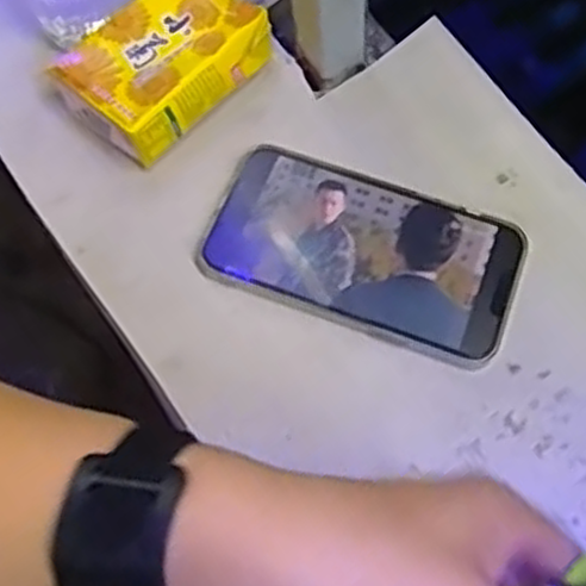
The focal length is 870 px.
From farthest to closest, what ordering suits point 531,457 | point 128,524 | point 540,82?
point 540,82
point 531,457
point 128,524

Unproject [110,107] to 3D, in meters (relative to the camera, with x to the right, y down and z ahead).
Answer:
(-0.095, -0.098, 0.457)

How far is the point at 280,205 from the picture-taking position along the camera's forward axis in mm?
471

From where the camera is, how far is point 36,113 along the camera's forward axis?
0.514m

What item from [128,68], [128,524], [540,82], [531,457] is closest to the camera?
[128,524]

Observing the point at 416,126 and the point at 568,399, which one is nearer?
the point at 568,399

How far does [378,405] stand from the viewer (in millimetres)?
441

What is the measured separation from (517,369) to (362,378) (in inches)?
3.08

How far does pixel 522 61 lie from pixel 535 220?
0.169 metres

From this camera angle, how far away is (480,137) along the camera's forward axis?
483mm

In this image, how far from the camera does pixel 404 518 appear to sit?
30.3 centimetres

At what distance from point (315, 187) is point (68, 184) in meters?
0.135

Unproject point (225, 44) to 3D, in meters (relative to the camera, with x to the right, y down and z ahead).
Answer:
(-0.037, -0.136, 0.467)

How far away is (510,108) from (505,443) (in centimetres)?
18.7

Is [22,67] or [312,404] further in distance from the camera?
[22,67]

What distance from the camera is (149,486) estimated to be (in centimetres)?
29.6

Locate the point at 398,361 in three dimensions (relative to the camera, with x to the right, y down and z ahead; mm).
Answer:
(54, 33, 445)

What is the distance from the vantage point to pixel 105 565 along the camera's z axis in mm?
296

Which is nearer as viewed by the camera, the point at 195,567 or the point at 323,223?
the point at 195,567

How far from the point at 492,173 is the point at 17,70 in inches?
11.30

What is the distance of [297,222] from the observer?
1.527 feet

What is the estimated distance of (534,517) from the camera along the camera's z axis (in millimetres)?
336

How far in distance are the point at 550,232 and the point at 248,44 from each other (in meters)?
0.198
